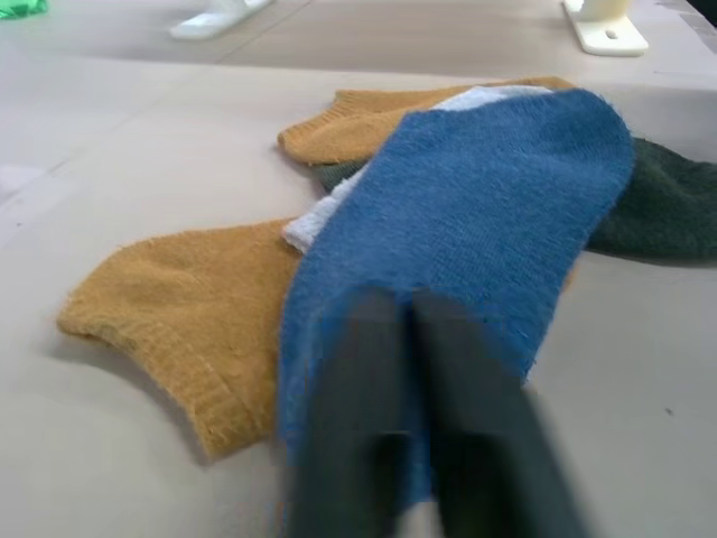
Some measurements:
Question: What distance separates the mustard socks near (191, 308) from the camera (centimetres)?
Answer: 14.0 centimeters

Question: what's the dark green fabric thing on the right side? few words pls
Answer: a dark green sock

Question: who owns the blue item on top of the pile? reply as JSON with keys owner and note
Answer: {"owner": null, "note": "can't tell from the photo"}

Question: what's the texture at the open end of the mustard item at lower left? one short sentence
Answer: It has a ribbed knit cuff.

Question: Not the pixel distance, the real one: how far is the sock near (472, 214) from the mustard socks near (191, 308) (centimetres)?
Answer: 9.3 centimeters

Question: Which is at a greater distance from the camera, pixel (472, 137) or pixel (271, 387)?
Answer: pixel (472, 137)

